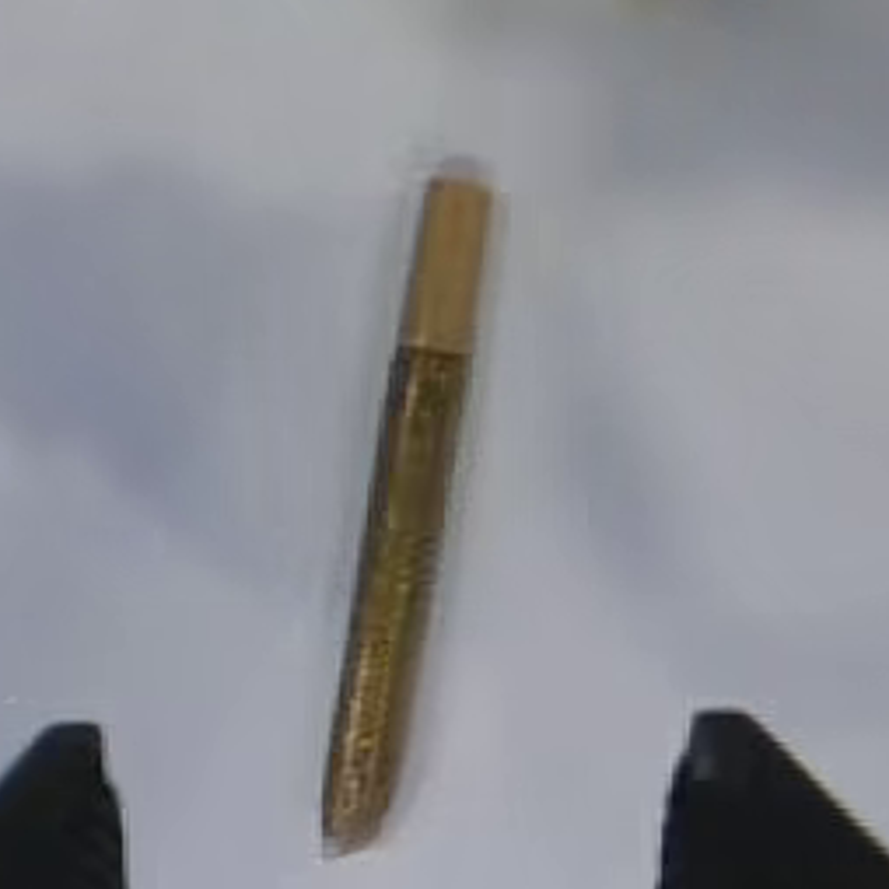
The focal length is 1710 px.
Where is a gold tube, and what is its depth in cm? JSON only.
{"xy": [414, 456], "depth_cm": 32.0}
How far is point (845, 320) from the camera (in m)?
0.313
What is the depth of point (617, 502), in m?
0.324
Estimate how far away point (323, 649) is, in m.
0.338
